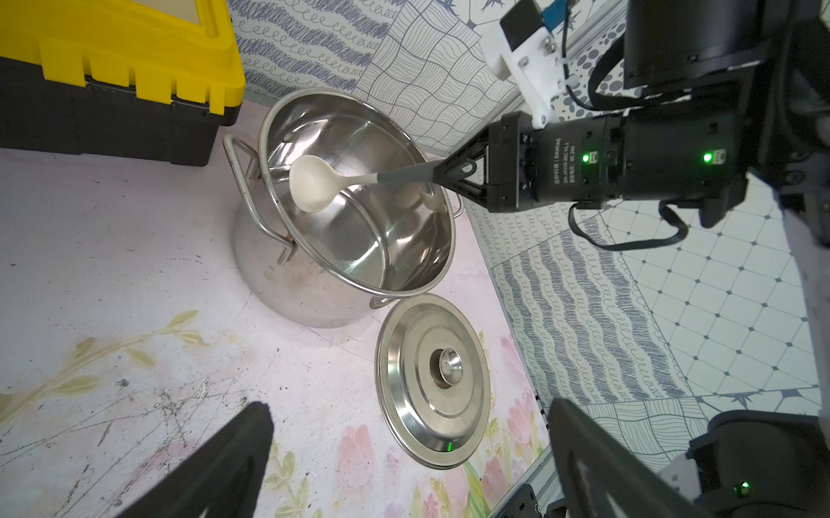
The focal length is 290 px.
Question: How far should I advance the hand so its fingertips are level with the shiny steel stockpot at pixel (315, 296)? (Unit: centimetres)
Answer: 19.9 cm

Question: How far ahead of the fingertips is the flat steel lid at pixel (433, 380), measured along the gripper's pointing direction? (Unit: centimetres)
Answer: 27.8 cm

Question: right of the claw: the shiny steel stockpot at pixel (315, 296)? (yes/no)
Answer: No

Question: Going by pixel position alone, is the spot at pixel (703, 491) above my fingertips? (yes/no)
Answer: No

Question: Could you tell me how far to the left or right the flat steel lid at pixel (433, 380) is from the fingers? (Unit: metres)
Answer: Right 0.040 m

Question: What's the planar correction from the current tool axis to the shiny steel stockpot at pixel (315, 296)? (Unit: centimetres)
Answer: Left 10.1 cm, down 9.4 cm

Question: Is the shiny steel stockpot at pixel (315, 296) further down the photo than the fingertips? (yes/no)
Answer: No

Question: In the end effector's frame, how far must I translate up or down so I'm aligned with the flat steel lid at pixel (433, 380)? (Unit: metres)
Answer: Down 0.309 m

